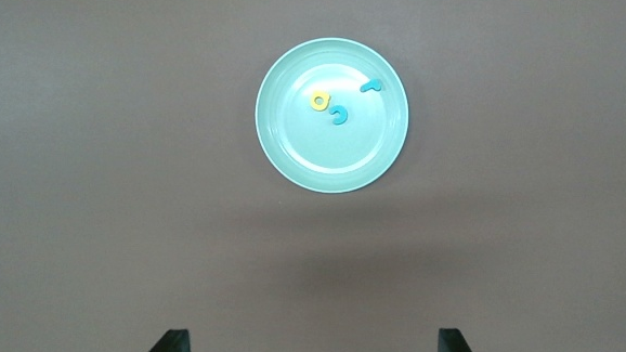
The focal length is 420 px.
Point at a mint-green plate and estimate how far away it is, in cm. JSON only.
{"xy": [323, 155], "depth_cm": 56.7}
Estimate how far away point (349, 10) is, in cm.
54.4
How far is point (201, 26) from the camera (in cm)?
55.8
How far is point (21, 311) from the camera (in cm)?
64.0
